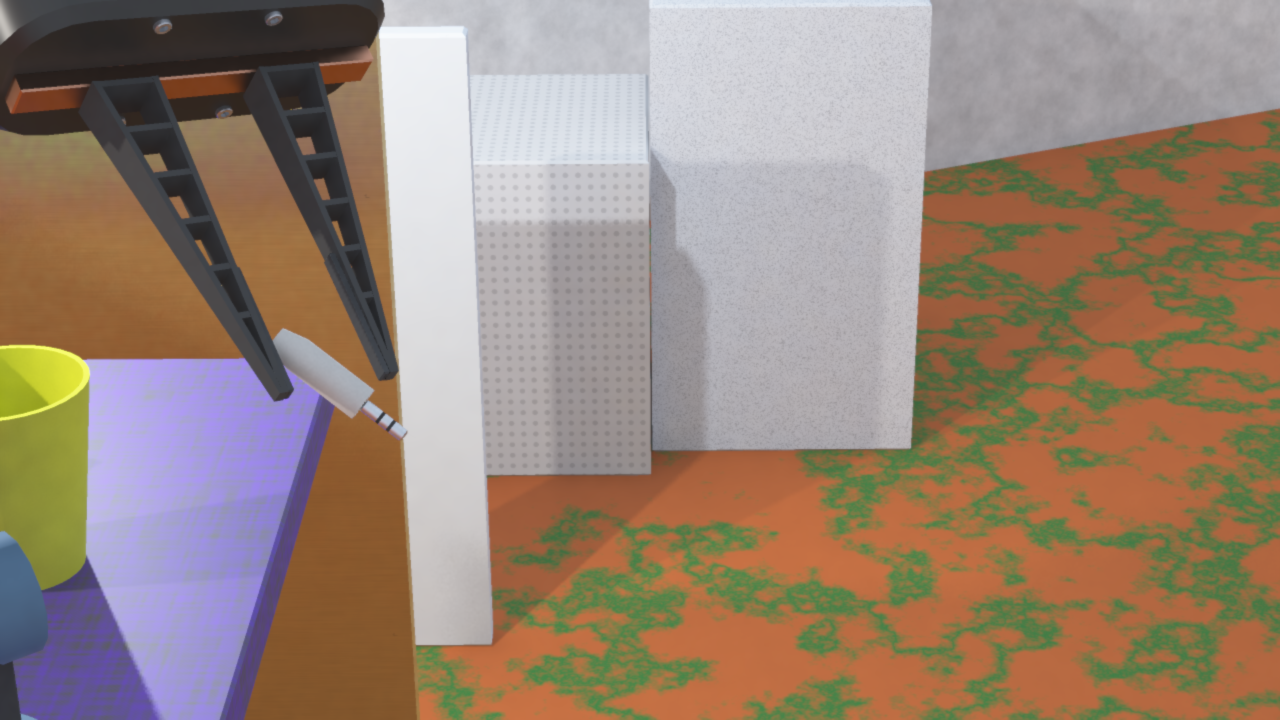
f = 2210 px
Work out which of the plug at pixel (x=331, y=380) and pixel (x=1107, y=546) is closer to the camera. the plug at pixel (x=331, y=380)
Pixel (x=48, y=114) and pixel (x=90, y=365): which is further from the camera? pixel (x=90, y=365)
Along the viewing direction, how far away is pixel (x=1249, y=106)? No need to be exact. 4.6 meters
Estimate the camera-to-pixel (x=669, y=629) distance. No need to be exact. 2.8 meters
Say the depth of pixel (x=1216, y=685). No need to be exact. 2.7 meters
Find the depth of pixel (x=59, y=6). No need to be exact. 0.6 meters
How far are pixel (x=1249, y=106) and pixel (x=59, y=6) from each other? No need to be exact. 4.3 meters
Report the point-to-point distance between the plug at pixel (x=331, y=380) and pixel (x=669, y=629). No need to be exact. 2.3 meters
